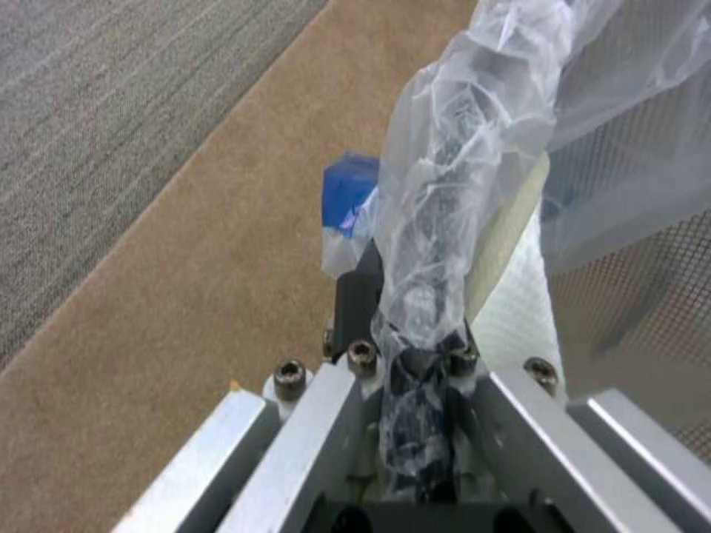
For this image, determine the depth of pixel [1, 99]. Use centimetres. Seen from the camera, pixel [1, 99] lies at a depth of 53.9 cm.
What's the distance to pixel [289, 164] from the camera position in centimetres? Seen from the camera, pixel [289, 164] lies at a depth of 61.8 cm.
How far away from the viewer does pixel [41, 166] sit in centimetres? Along the camera's viewing axis, pixel [41, 166] is 51.2 cm out.
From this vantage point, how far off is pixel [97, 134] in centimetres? In this image, the depth of pixel [97, 134] is roughly 55.4 cm.
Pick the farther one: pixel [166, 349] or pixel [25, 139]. Between pixel [166, 349] and pixel [25, 139], the more distant from the lens is pixel [25, 139].
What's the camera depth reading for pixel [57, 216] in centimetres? The camera is separated from pixel [57, 216] by 48.9 cm.
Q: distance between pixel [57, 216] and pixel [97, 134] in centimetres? As the crow flies, pixel [57, 216] to pixel [97, 134] is 12.2 cm.
